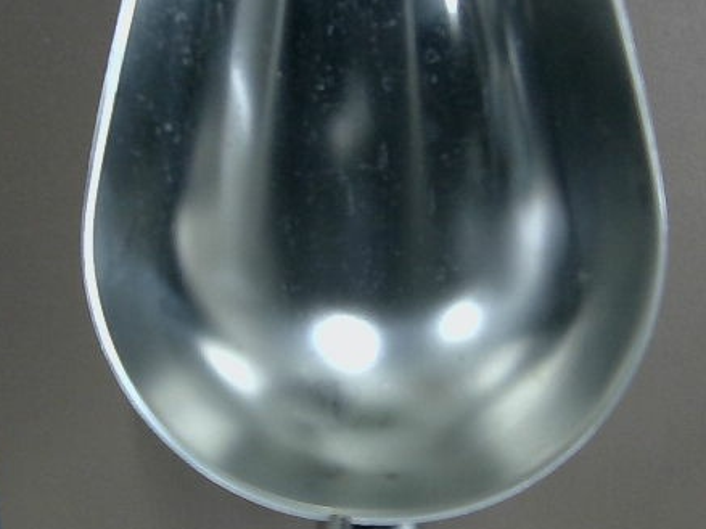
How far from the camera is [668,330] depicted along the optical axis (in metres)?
0.206

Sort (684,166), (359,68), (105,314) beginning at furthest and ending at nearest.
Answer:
(684,166) → (359,68) → (105,314)

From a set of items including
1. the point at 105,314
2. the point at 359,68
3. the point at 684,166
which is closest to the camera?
the point at 105,314

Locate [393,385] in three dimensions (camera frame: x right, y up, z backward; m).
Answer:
(0.008, -0.025, -0.156)

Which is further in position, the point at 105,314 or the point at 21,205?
the point at 21,205

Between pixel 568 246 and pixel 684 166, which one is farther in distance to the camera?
pixel 684 166

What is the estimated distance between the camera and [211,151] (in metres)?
0.162

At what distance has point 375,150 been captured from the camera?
16.6 centimetres

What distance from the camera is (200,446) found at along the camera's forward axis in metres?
0.140

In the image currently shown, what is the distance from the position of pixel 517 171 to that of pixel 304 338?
0.198 ft

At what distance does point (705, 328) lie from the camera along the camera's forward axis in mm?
207

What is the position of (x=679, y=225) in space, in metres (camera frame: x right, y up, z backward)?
(0.085, 0.010, -0.201)

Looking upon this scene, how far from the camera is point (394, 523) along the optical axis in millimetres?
132

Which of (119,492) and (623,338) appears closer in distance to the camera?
(623,338)

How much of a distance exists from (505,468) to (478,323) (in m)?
0.031

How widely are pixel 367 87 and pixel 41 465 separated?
5.13 inches

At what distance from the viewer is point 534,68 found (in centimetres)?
17.2

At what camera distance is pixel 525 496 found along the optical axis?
0.210 metres

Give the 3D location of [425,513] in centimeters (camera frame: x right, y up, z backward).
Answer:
(1.3, -4.5, -13.6)

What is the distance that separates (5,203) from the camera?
0.181m

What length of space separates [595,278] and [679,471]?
79 millimetres

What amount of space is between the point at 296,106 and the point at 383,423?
0.235 feet
